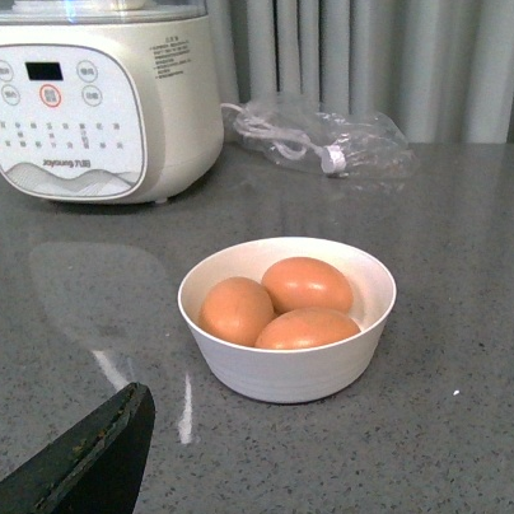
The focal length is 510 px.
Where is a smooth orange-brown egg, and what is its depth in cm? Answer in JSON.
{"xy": [298, 283], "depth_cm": 29.8}
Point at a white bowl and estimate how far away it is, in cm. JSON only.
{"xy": [272, 375], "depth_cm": 24.1}
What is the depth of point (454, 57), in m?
0.671
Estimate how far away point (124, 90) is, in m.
0.412
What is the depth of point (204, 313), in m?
0.276
